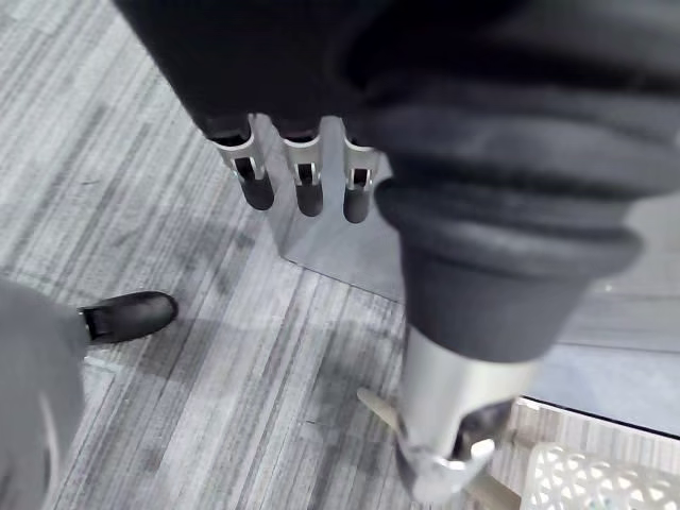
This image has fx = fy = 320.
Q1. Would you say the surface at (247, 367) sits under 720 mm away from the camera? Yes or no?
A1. Yes

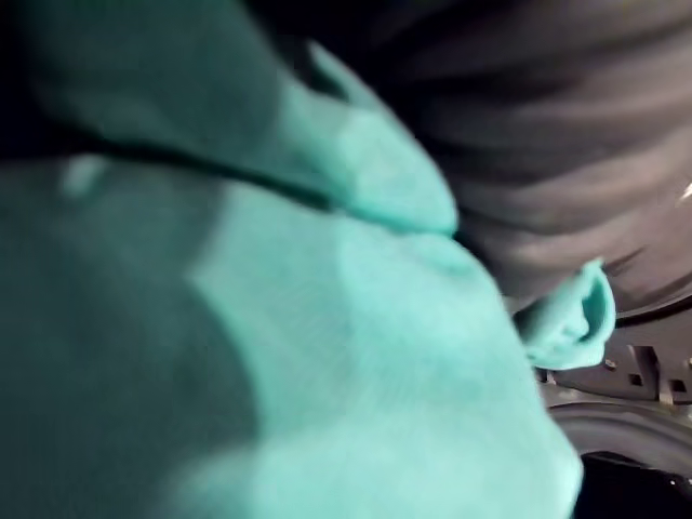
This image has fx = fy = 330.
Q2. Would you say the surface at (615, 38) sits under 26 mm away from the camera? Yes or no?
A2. No

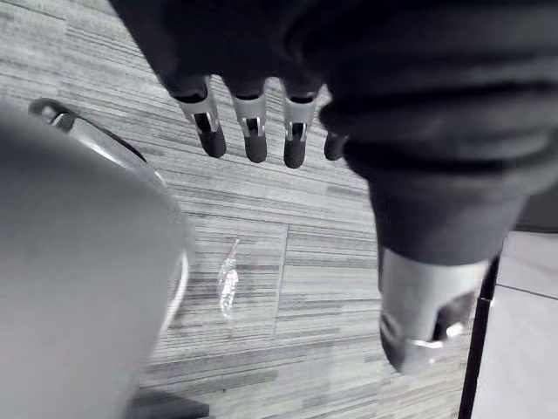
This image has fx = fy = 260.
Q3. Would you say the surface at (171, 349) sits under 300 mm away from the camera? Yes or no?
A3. No

